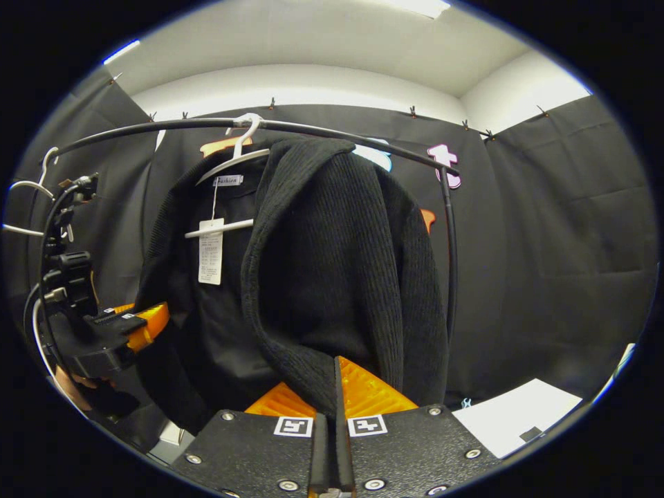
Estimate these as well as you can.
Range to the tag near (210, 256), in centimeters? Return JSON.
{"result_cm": 27.1}

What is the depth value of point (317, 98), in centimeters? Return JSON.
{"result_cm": 121.6}

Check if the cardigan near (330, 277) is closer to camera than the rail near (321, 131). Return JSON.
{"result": true}

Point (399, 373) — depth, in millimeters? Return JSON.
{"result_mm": 147}

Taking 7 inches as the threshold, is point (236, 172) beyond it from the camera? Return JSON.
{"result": true}

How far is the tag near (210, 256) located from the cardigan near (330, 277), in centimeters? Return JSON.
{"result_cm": 19.4}

